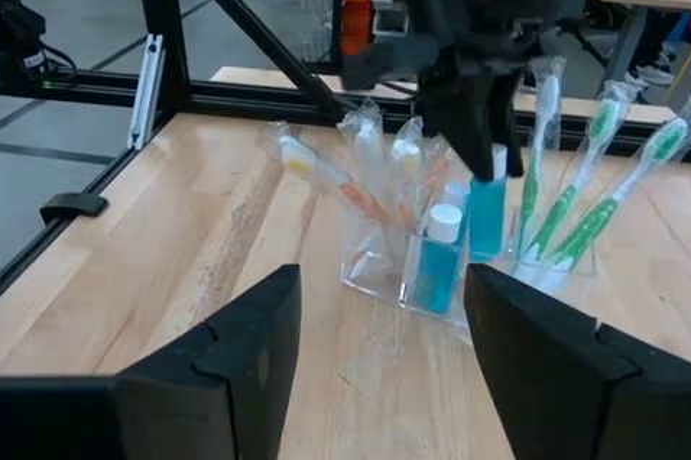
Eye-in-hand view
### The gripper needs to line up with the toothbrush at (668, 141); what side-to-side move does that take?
right by 8.2 inches

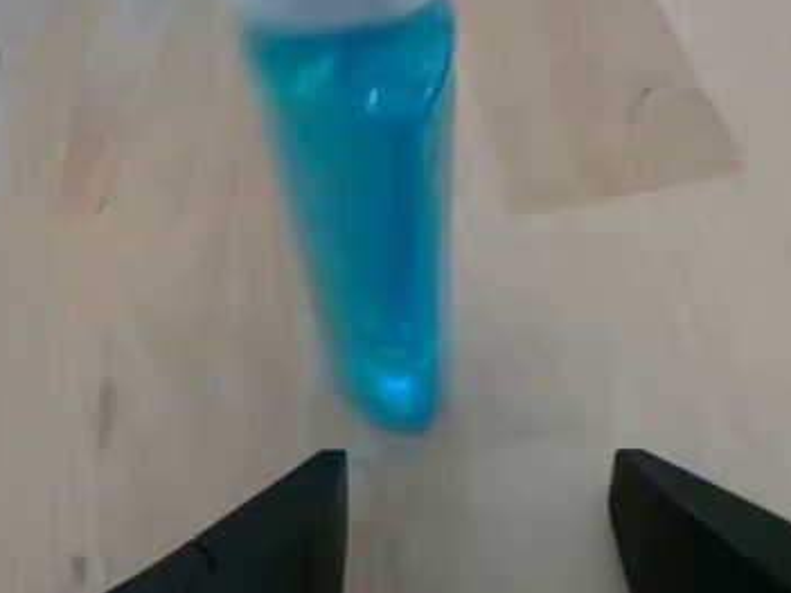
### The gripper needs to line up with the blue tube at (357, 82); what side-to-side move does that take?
left by 0.6 inches

